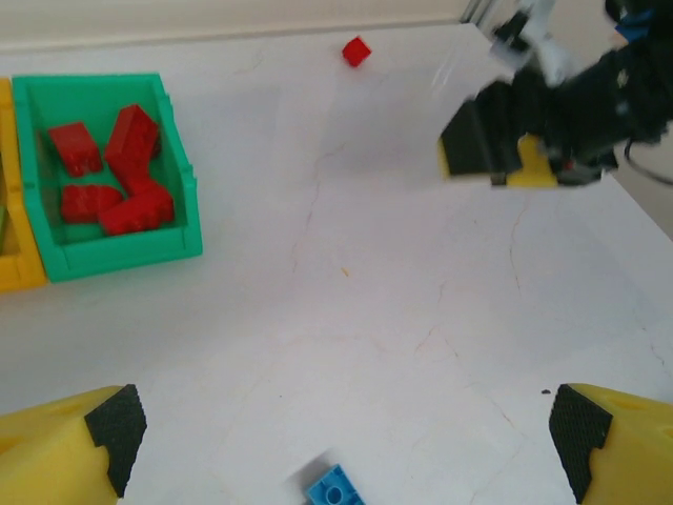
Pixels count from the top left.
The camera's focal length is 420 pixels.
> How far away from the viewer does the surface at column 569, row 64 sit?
Its depth is about 31.0 centimeters.
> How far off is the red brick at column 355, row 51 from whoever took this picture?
Looks like 61.1 centimeters.
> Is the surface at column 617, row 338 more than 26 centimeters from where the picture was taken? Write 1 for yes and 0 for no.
1
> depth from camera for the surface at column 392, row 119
I'd say 58.4 centimeters.
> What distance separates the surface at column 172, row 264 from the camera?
About 39.0 centimeters.
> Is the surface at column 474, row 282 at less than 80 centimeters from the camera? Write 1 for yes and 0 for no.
1
